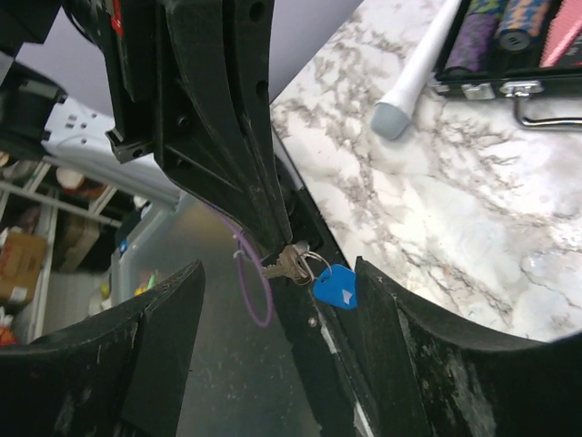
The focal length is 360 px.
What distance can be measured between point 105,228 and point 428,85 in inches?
105.05

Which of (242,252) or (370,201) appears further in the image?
(242,252)

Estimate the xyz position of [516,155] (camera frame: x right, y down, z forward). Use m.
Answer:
(0.229, -0.067, 0.363)

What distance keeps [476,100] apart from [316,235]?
0.26 meters

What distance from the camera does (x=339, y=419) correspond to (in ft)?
1.29

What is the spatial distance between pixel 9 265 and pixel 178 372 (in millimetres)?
2375

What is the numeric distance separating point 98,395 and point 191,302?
0.06 metres

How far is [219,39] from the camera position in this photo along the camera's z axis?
141 mm

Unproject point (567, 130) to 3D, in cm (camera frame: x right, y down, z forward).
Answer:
(26.3, -8.6, 33.8)

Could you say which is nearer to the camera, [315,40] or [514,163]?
[514,163]

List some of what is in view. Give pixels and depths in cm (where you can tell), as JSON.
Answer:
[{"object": "small silver key", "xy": [284, 264], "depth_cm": 19.1}, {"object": "keyring", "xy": [336, 287]}]

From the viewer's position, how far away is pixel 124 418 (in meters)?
0.08

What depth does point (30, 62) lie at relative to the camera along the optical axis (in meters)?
0.58

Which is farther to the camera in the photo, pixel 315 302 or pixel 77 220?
pixel 77 220

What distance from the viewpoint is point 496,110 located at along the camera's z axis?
0.39m

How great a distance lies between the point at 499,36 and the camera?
1.237 feet

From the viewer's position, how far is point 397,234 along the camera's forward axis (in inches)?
16.66

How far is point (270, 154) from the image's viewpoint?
0.575ft
